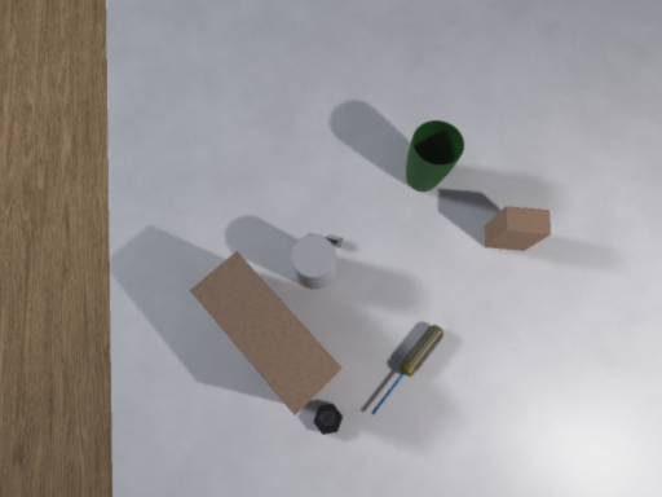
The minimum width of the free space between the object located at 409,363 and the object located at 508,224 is 110 mm.
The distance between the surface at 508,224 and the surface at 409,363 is 172 mm.
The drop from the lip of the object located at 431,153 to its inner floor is 73 mm.
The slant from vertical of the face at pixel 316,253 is 90°.
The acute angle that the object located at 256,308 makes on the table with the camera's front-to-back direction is 44°.
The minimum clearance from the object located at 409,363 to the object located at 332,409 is 28 mm.
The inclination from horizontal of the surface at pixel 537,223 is 0°.
